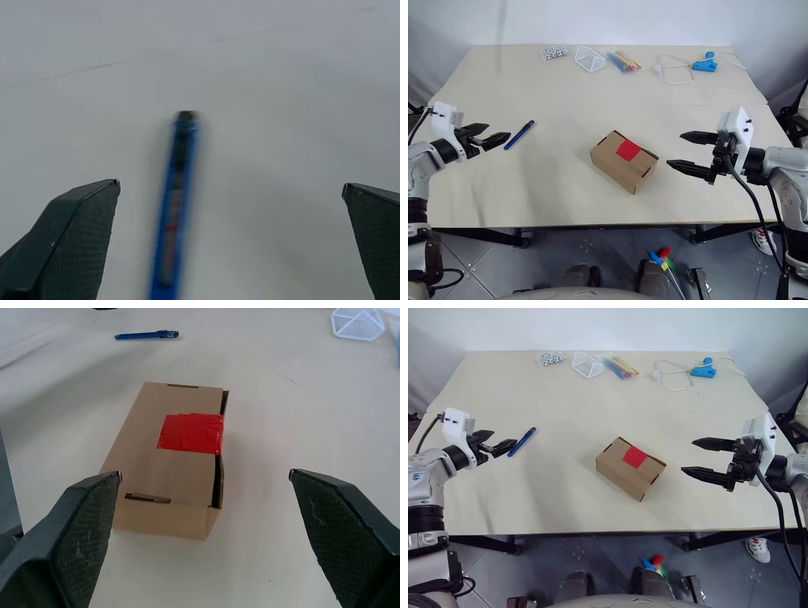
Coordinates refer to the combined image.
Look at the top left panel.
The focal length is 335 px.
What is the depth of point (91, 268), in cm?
7.9
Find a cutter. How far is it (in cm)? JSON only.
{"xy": [172, 214], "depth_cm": 18.6}
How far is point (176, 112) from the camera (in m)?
0.24
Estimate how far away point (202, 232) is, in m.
0.18
